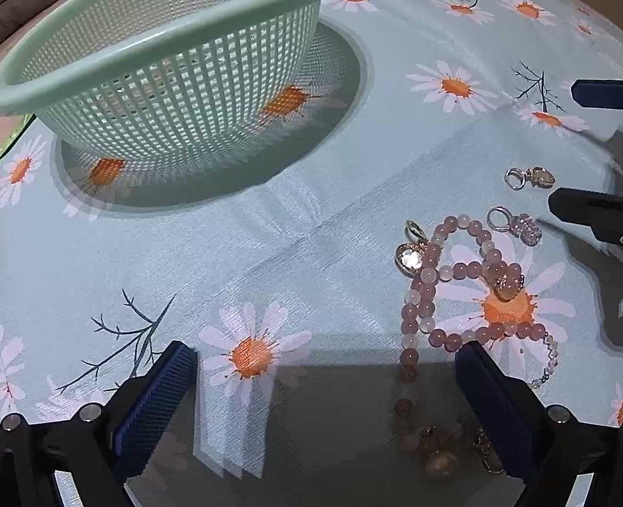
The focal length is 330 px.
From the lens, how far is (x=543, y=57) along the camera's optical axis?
0.624ft

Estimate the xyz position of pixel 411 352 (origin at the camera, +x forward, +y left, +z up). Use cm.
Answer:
(10.9, -3.5, -3.5)

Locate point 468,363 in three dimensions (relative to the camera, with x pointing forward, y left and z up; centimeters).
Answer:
(9.5, -5.2, -3.7)

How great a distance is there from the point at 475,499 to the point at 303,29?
20.1 centimetres

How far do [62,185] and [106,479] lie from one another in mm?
172

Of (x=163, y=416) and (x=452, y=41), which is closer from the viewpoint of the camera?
(x=163, y=416)

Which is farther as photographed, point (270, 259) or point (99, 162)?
point (99, 162)

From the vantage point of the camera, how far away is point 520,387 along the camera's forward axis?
0.073 m

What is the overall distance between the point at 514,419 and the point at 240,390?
8.8 centimetres

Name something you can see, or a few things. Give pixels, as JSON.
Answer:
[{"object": "round clear stone", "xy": [408, 252]}]

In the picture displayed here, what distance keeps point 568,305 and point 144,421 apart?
163 millimetres

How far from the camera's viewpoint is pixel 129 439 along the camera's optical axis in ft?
0.210

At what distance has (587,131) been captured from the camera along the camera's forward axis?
15.5 centimetres

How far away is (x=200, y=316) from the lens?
0.389 ft

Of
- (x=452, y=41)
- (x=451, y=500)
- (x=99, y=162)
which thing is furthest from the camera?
(x=452, y=41)

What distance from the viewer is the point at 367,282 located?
0.122 m

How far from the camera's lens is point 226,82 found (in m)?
0.113

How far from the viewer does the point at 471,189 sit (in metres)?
0.137
